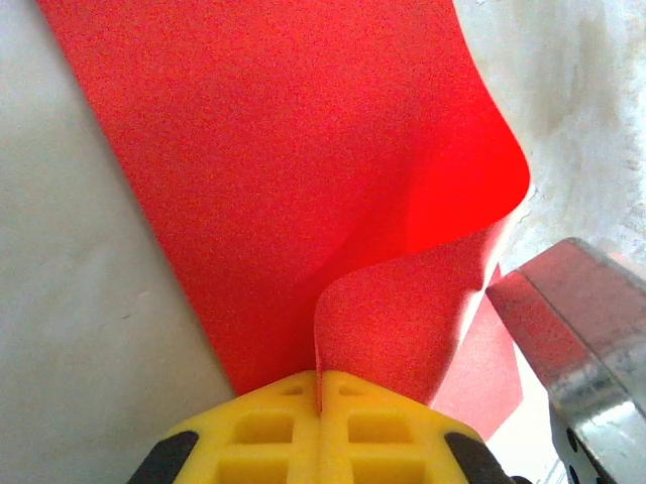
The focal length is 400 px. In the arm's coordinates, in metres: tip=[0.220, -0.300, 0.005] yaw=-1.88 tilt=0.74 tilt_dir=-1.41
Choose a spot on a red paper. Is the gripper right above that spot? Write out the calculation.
Red paper: at (301, 143)
Where the gripper would land: (316, 388)
Offset right in the picture: about -0.005 m
Offset up in the picture: about 0.056 m
Picture right, in the arm's axes = (cos(yaw), sin(yaw)) = (cos(-1.88), sin(-1.88)) = (-0.304, -0.953)
Picture up, in the arm's axes = (-sin(yaw), cos(yaw)) = (0.953, -0.304)
Move = offset right * picture right + offset up * picture up = -0.005 * (-0.304, -0.953) + 0.056 * (0.953, -0.304) = (0.055, -0.012) m
Target = tip + move = (0.220, -0.300) + (0.055, -0.012) = (0.275, -0.312) m
Length of the move = sqrt(0.055^2 + (-0.012)^2) = 0.056 m
Lined up (within 0.02 m)? 0.056 >= 0.02, so no
